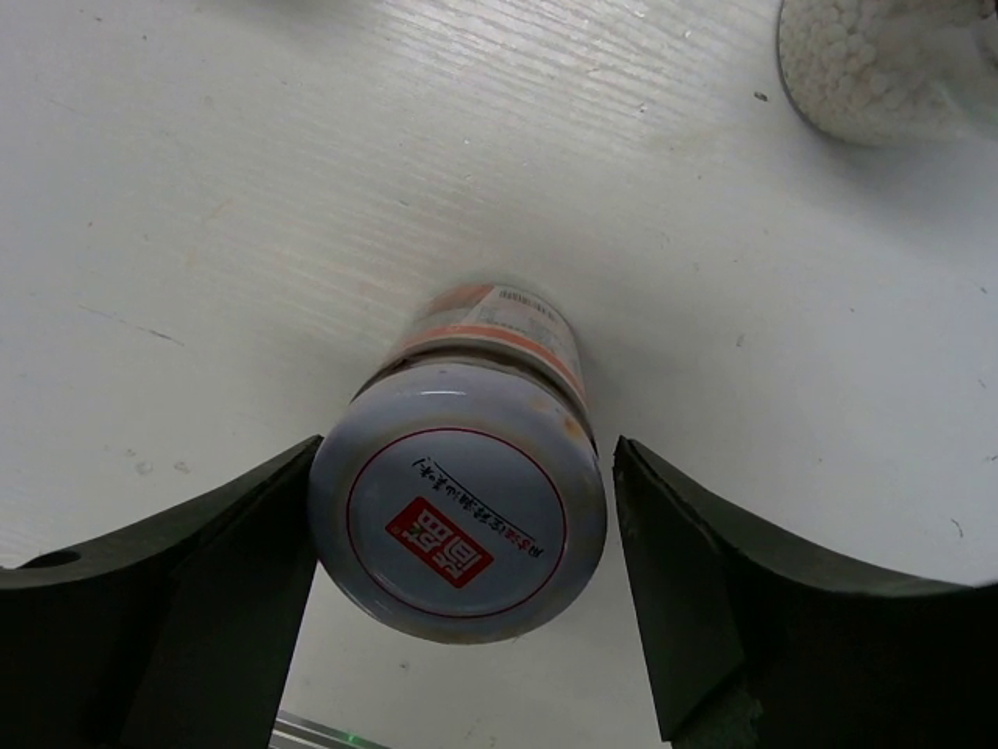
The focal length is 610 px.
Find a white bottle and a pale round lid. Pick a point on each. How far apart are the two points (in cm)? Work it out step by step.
White bottle: at (872, 64), depth ~ 13.9 cm
Pale round lid: at (457, 517), depth ~ 12.1 cm
Offset across the image ~ 13.7 cm
Depth offset = 13.9 - 12.1 = 1.8 cm
Distance = sqrt(offset across the image**2 + depth offset**2) = sqrt(13.7**2 + 1.8**2) = 13.8 cm
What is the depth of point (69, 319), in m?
0.21
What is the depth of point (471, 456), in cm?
11.6
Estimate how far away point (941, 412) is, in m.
0.21
